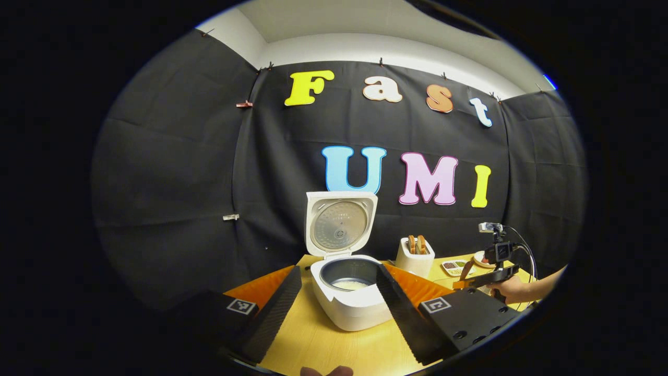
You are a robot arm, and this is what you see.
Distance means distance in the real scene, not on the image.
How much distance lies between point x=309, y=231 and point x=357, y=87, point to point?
89.8 cm.
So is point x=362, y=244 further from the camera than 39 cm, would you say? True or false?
True.
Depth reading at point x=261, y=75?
80.1 cm.
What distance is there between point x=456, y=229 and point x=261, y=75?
168.3 cm.
